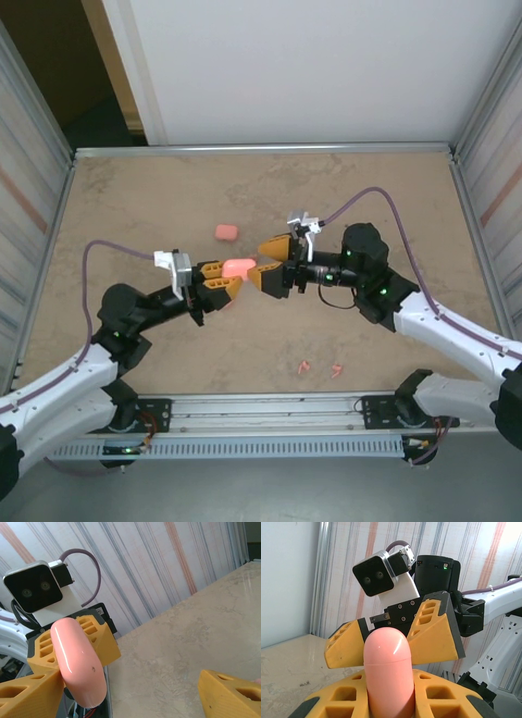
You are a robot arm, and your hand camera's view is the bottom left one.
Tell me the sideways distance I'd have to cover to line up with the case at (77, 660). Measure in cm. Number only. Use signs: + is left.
+2.9

